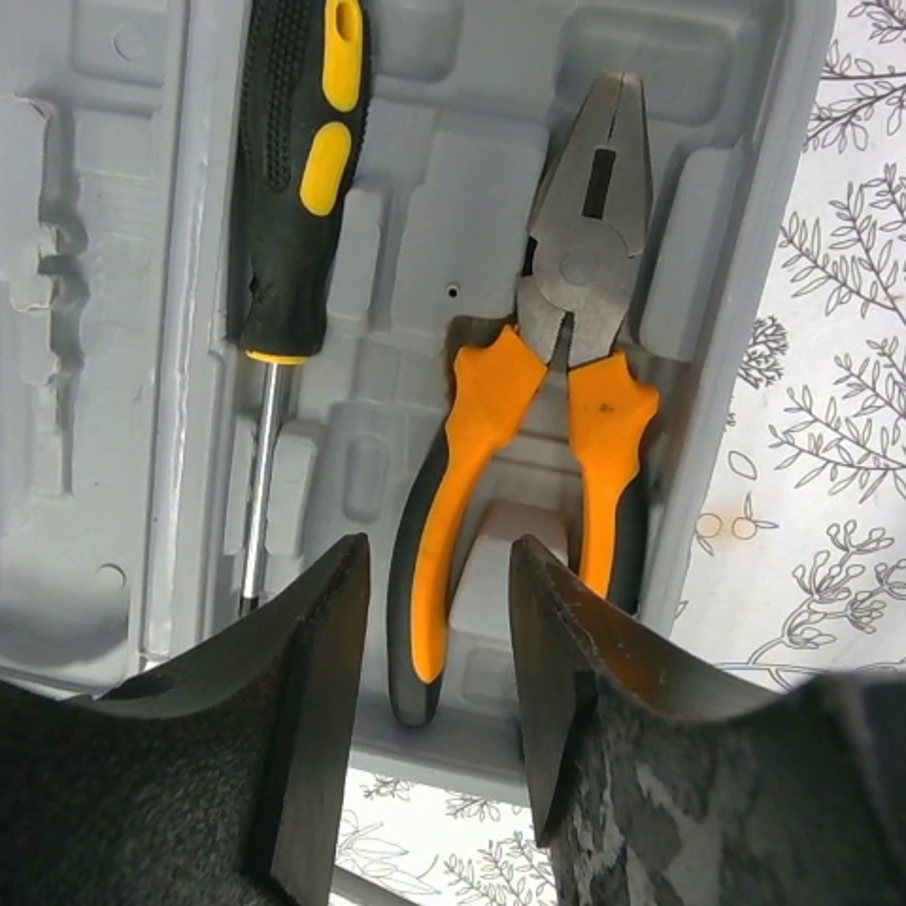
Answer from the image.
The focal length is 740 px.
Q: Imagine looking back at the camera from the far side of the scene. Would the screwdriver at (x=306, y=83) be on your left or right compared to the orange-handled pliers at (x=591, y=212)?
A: right
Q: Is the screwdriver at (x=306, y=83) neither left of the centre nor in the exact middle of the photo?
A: no
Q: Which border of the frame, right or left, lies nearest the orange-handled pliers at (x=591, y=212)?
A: right
